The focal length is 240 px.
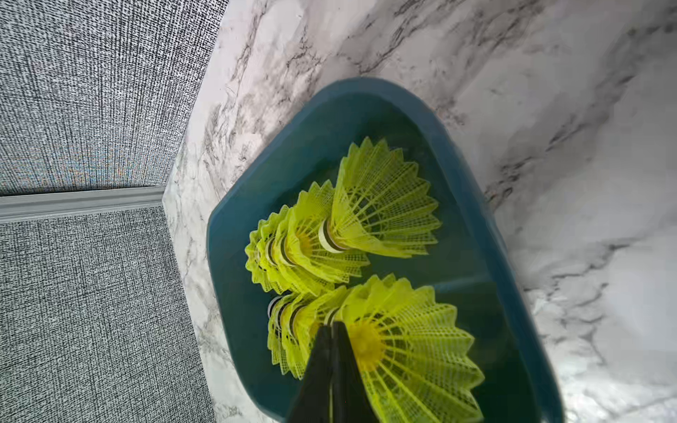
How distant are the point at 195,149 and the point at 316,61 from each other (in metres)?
0.32

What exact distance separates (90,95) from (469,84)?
53.0 centimetres

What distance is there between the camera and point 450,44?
0.13 meters

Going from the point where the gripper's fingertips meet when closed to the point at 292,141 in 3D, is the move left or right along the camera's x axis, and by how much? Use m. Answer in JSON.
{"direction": "left", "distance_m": 0.022}

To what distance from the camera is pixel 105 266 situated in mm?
564

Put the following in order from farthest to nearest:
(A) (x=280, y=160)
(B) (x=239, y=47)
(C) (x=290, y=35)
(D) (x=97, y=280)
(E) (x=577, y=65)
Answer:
(D) (x=97, y=280)
(B) (x=239, y=47)
(C) (x=290, y=35)
(A) (x=280, y=160)
(E) (x=577, y=65)

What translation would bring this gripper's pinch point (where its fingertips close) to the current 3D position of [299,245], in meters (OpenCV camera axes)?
(-0.021, -0.025, 0.066)

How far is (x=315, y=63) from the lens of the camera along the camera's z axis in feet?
0.65

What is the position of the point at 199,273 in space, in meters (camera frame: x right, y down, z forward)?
(-0.267, 0.130, 0.484)

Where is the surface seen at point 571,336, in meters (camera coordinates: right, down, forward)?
(0.112, 0.057, 0.110)

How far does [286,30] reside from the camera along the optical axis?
21.9 centimetres

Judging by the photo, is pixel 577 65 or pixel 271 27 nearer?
pixel 577 65

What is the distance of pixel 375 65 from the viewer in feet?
0.53

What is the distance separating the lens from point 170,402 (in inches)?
21.65

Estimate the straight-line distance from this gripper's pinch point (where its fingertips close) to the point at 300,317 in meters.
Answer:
0.08

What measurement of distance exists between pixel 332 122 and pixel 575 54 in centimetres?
10.7

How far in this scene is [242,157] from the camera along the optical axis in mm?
304

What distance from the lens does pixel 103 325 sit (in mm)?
527

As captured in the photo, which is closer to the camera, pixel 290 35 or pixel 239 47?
pixel 290 35

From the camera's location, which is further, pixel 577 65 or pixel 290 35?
pixel 290 35

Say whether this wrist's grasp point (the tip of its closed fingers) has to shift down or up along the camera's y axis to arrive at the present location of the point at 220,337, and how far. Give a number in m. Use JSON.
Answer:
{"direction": "down", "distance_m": 0.177}

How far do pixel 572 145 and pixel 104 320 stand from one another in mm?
791

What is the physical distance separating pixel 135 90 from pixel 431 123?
499mm

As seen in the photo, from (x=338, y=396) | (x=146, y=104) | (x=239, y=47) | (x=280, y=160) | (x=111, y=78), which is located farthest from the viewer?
(x=146, y=104)

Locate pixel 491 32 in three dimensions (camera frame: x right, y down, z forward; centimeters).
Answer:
(8.0, -7.9, 11.7)

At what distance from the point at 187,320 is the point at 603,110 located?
2.578ft

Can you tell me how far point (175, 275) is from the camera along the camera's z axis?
2.113 ft
